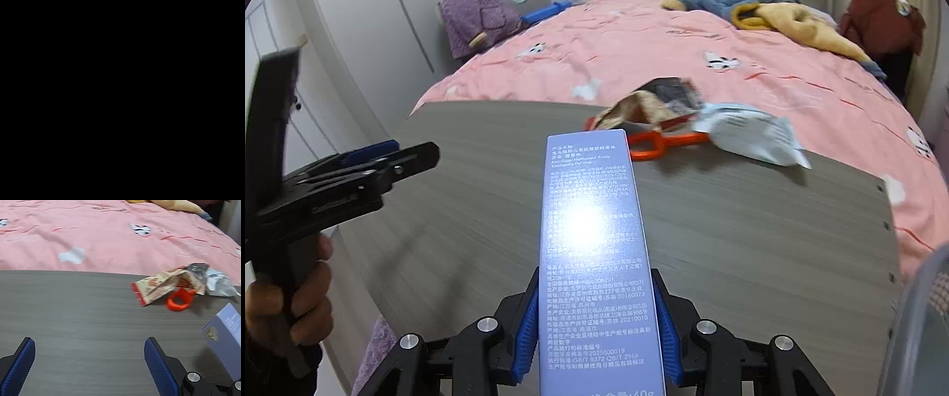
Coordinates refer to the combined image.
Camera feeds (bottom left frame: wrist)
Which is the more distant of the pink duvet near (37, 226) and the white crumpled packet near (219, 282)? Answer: pink duvet
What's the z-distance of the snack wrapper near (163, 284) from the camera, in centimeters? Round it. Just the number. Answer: 26
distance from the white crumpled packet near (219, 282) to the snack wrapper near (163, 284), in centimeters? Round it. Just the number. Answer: 11
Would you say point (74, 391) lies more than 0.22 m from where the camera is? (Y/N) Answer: N
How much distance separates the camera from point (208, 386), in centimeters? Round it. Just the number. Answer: 7
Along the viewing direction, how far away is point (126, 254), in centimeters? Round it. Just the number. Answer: 45
